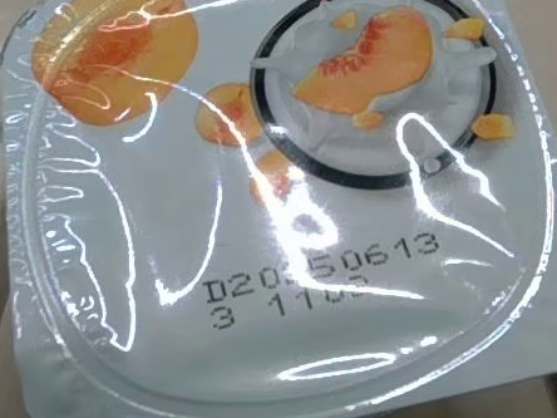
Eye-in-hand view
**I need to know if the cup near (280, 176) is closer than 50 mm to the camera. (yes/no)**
no

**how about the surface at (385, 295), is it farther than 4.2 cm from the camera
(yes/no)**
yes

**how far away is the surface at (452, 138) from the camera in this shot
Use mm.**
97

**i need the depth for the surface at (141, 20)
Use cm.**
10.8

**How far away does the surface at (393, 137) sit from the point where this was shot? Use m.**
0.097

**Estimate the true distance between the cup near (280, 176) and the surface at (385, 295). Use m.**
0.019

